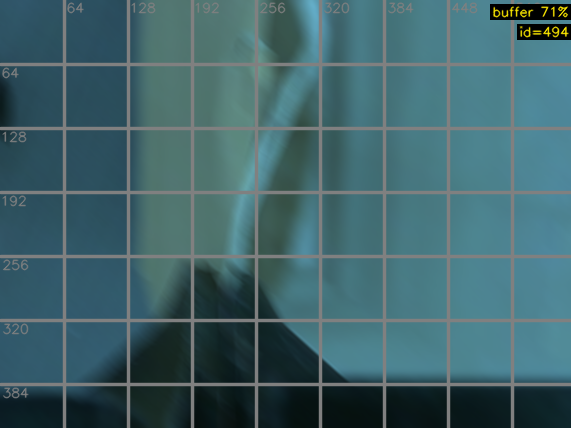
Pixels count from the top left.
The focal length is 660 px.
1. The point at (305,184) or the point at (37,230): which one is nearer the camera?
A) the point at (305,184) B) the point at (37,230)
A
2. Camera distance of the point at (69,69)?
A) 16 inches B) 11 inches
A
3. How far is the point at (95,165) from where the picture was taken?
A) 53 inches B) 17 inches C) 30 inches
B
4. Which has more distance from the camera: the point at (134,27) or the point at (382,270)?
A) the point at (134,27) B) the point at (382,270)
A
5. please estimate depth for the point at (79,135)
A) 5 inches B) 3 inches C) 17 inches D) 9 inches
C
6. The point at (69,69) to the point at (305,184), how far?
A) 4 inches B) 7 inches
B
